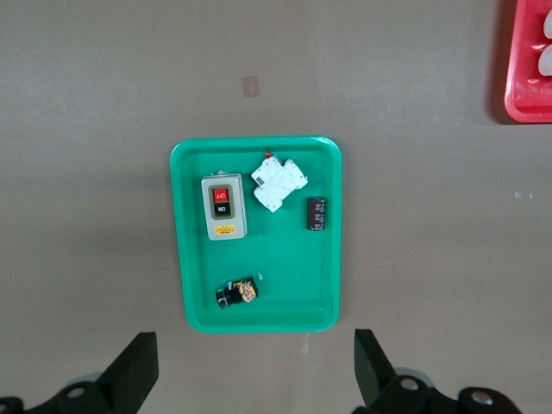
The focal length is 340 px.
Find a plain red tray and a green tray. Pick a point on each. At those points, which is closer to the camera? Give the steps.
Plain red tray: pixel (528, 98), depth ≈ 49.4 cm
Green tray: pixel (297, 259), depth ≈ 57.3 cm
Compare the depths: 49.4 < 57.3
Closer to the camera: plain red tray
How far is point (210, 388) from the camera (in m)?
0.647
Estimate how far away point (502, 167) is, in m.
0.530
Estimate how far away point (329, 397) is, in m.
0.648
